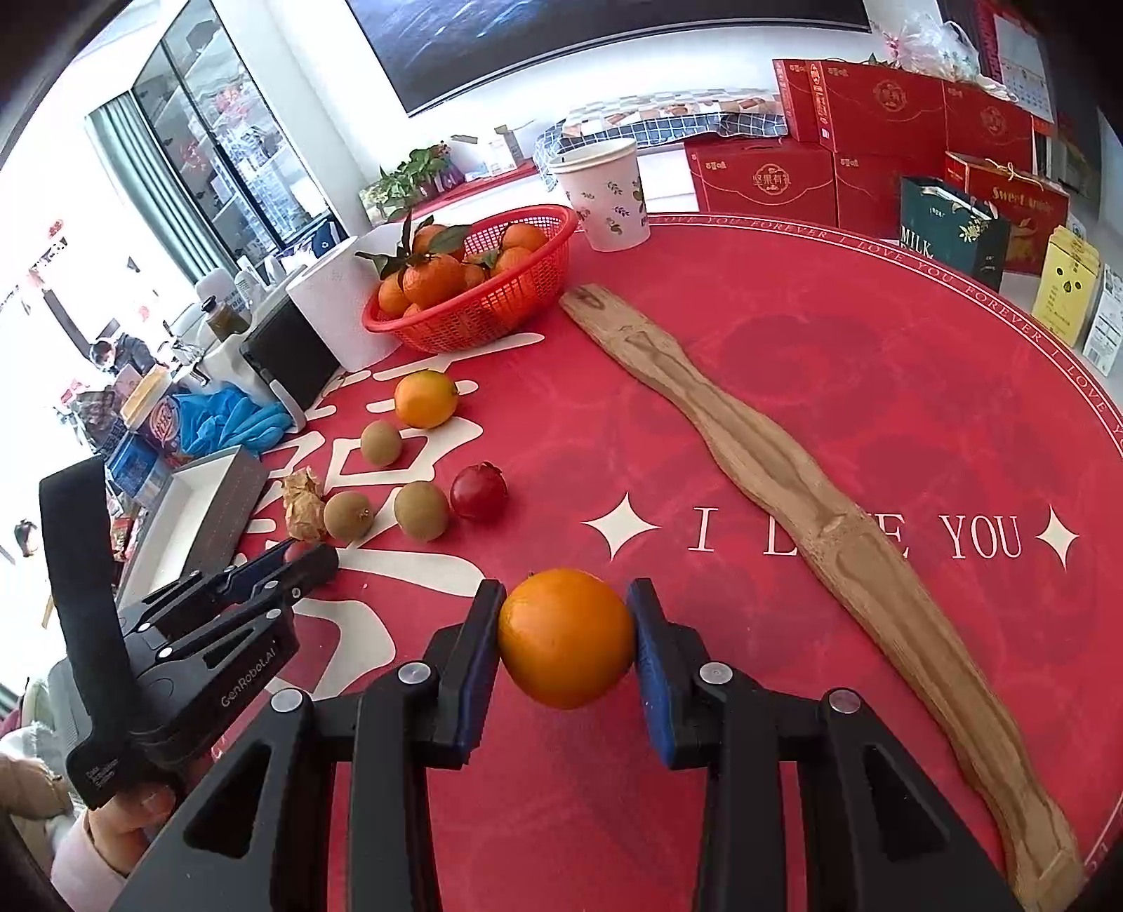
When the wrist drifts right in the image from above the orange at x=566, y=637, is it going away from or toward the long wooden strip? toward
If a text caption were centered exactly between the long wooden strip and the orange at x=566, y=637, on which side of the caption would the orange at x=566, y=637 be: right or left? left
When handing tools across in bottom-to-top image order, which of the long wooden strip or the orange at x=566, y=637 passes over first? the orange
